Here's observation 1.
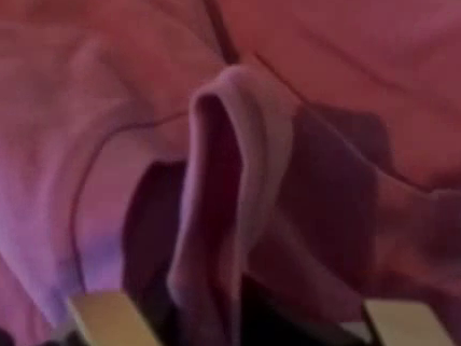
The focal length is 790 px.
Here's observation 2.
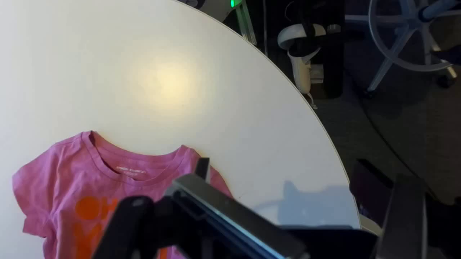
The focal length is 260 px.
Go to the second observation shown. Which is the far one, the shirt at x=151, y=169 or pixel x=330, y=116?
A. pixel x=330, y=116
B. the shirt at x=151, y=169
A. pixel x=330, y=116

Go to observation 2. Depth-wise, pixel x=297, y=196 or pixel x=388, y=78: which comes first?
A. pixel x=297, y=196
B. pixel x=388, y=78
A. pixel x=297, y=196

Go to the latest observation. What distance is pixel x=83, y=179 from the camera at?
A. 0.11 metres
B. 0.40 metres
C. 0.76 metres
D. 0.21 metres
B. 0.40 metres

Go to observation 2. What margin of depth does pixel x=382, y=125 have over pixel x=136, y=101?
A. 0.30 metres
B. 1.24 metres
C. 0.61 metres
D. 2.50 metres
B. 1.24 metres

